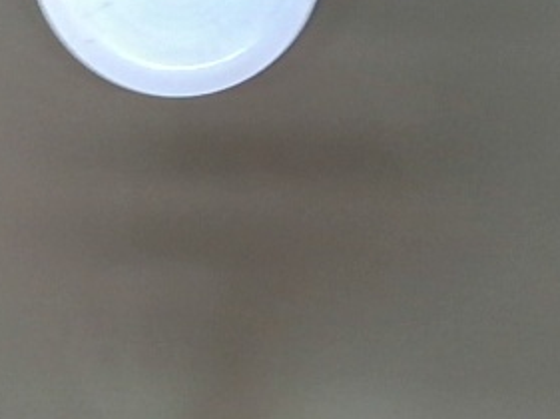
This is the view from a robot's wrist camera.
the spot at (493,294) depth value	23.1 in
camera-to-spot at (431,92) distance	20.6 in
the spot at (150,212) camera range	22.0 in
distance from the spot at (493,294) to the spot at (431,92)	6.3 in
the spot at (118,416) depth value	25.2 in
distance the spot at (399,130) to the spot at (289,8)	4.5 in
